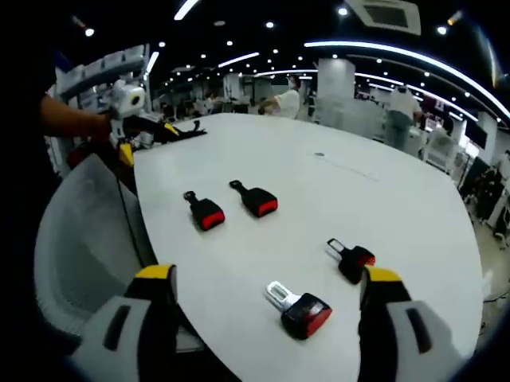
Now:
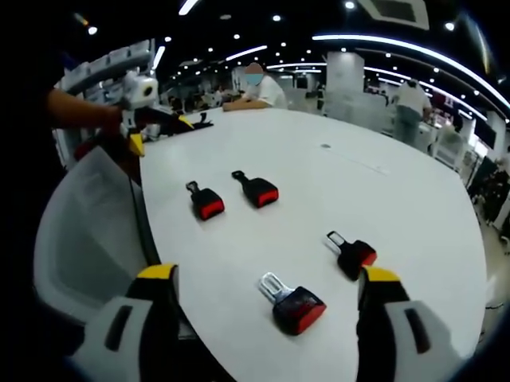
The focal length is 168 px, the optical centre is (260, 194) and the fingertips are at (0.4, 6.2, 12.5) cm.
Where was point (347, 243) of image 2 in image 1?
[347, 249]
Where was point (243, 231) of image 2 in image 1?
[245, 241]
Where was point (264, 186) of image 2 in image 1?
[264, 196]
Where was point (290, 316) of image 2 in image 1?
[299, 321]
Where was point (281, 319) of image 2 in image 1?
[290, 325]
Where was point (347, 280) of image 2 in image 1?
[348, 284]
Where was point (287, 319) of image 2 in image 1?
[295, 324]
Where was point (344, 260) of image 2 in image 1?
[345, 266]
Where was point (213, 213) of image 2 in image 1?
[214, 224]
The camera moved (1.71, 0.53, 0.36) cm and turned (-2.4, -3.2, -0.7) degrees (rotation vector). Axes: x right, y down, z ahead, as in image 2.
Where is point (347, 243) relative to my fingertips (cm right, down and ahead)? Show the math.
Match in image 1: (347, 249)
Lens distortion: too large to triangulate
Depth by eye ≈ 22.3 cm
Right of the camera ≈ 13.3 cm
Down from the camera ≈ 7.5 cm
From the fingertips = (right, down, depth) - fingertips = (13.3, 7.5, 22.3) - (0.4, 6.2, 12.5) = (12.9, 1.3, 9.8) cm
Between the fingers? no
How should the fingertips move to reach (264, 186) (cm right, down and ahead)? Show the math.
Match in image 1: (264, 196)
Lens distortion: small
Corrected for the turn = (264, 196) rotated by (2.4, 3.2, 0.7) degrees = (273, 189)
Disparity in x = 273 - 264 = 9 px, too small to triangulate
Depth by eye ≈ 33.2 cm
Right of the camera = (x - centre x) · depth / focal length = (264 - 260) · 33.2 / 168 = 0.8 cm
Down from the camera = (y - centre y) · depth / focal length = (186 - 194) · 33.2 / 168 = -1.6 cm
From the fingertips = (right, down, depth) - fingertips = (0.8, -1.6, 33.2) - (0.4, 6.2, 12.5) = (0.4, -7.8, 20.7) cm
Between the fingers? no
